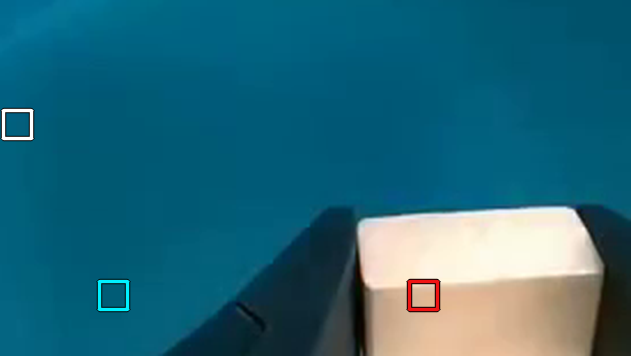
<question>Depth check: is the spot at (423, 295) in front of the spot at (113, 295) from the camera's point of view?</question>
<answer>Yes.</answer>
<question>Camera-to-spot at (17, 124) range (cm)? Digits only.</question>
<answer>15.0</answer>
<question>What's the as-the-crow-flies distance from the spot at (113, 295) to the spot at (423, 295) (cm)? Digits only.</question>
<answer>8.7</answer>
